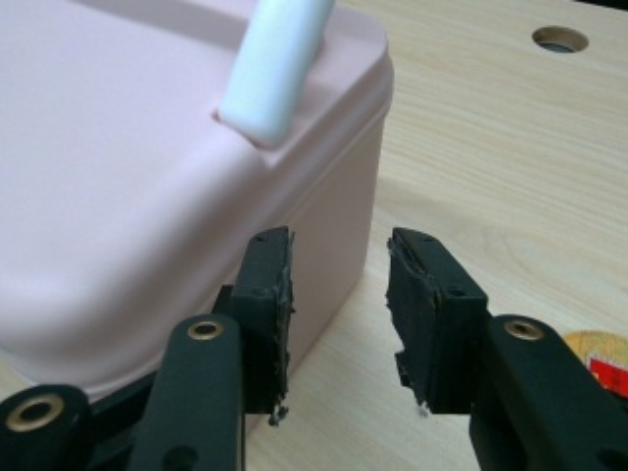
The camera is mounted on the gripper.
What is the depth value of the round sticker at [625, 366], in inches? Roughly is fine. 8
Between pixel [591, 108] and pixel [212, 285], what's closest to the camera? pixel [212, 285]
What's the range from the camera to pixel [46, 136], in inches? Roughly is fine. 5
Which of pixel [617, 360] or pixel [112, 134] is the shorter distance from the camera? pixel [112, 134]
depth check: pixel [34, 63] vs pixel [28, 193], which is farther pixel [34, 63]
